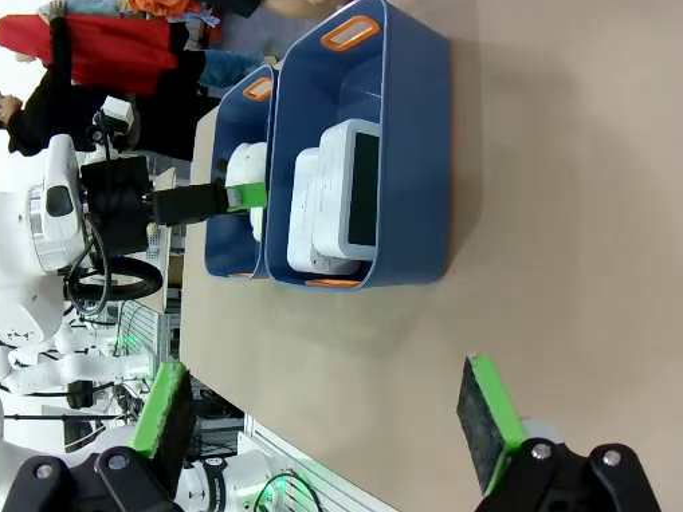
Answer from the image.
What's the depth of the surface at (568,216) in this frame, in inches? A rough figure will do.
Maybe 14 inches.

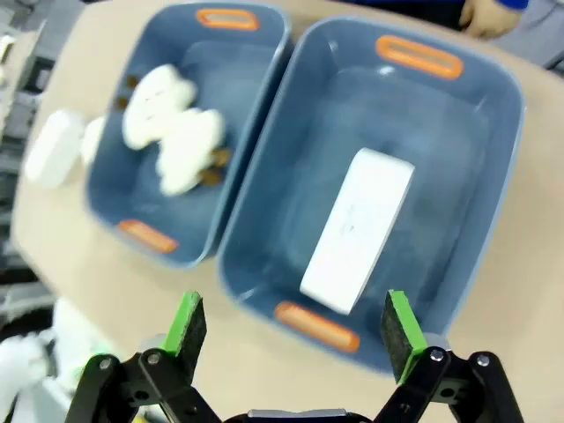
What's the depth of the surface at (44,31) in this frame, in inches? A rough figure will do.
Maybe 90 inches.

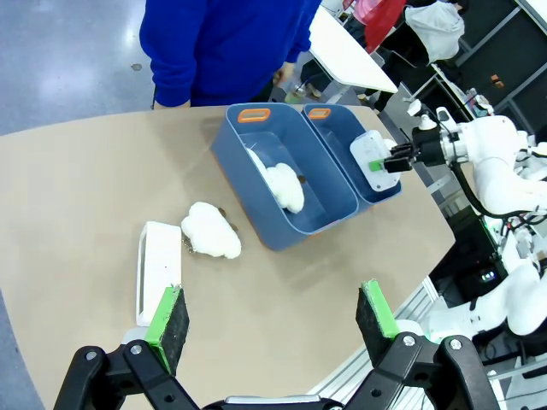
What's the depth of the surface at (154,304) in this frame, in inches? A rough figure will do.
Maybe 13 inches.

